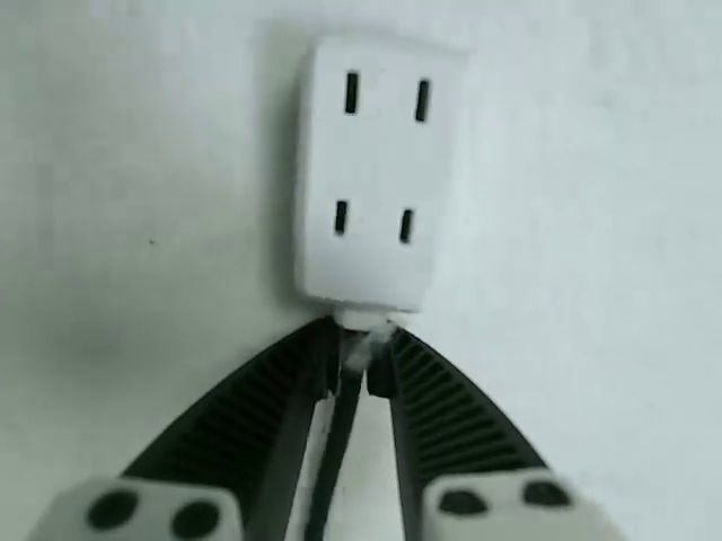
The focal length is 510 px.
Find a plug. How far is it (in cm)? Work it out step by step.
Location: (381, 100)
Opposite edges: (299, 167), (450, 181)
Apparent span = sqrt((450 - 299)^2 + (181 - 167)^2) = 152 px
Actual span ≈ 2.8 cm
Depth = focal length * actual span / apparent span = 510 * 2.8 / 152 = 9.4 cm
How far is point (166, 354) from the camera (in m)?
0.12
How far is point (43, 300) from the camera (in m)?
0.12
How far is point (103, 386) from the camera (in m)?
0.12
